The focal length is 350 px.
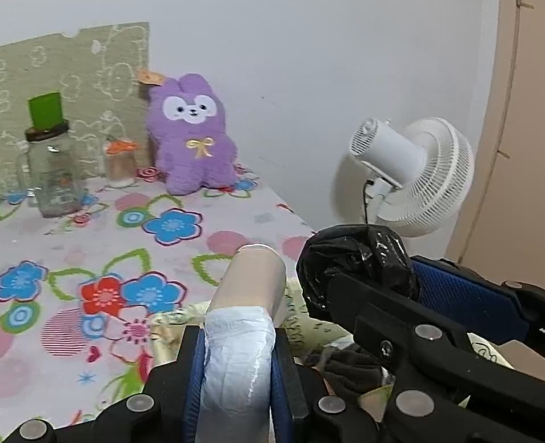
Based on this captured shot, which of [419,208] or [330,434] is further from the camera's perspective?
[419,208]

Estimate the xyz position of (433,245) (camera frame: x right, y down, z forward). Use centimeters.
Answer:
(60.9, 8.1, 122.9)

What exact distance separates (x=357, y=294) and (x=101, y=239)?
41.0 cm

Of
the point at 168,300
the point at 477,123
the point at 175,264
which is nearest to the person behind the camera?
the point at 168,300

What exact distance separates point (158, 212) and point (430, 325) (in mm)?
468

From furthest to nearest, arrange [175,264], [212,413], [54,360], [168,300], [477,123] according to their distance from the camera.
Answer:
[477,123]
[175,264]
[168,300]
[54,360]
[212,413]

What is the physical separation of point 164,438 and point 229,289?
0.061m

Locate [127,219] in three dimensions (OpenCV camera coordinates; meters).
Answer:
(-0.209, -0.005, 0.477)

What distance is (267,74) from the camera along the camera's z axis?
0.678 metres

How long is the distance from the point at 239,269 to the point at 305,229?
14.20 inches

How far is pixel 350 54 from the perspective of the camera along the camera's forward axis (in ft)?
2.429

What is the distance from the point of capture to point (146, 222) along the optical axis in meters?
0.474

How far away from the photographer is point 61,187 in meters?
0.452

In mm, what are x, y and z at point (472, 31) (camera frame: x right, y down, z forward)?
(656, -611, 877)

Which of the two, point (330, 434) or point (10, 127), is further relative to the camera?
point (10, 127)

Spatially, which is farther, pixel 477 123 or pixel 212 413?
pixel 477 123

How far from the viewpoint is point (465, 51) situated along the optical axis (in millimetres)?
897

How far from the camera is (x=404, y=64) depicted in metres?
0.820

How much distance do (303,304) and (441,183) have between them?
0.537 m

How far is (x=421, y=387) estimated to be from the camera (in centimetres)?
6.2

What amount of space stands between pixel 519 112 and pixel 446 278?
1.118 meters

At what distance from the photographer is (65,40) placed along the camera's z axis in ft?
1.538

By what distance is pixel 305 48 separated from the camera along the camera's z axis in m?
0.686
